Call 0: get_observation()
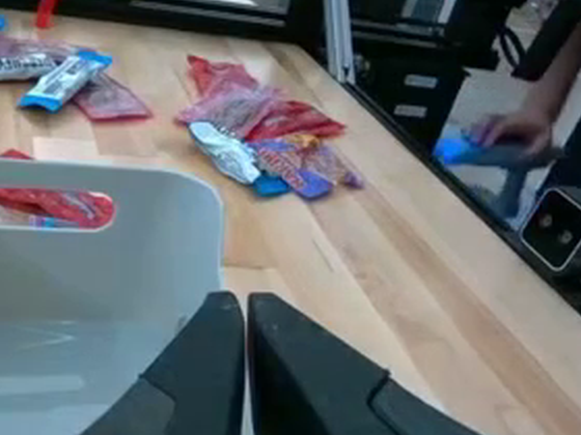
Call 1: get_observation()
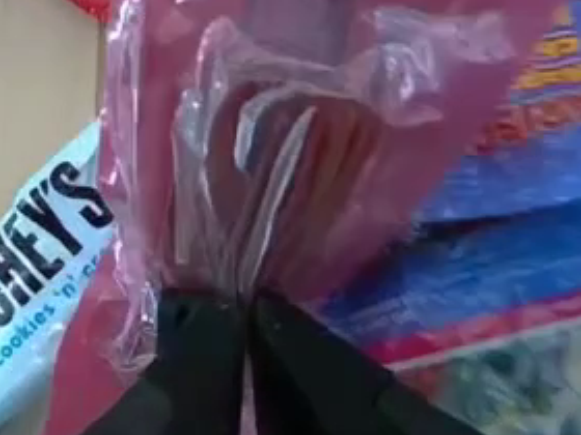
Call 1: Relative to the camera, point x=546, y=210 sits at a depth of 5in.
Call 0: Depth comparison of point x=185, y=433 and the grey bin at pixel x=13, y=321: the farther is the grey bin at pixel x=13, y=321.
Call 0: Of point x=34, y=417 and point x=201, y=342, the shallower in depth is point x=201, y=342.
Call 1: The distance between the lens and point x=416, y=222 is 5in.
